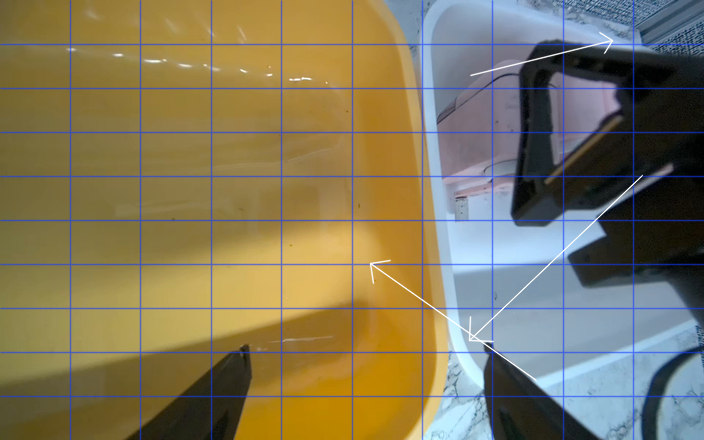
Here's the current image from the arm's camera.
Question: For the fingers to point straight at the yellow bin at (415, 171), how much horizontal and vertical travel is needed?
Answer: Right by 30mm / up by 52mm

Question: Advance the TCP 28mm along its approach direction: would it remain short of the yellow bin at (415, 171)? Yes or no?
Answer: Yes

